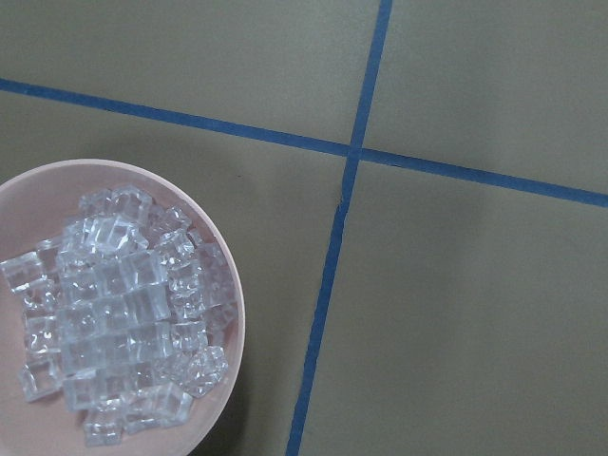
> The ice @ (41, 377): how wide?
About 3.0 cm across.
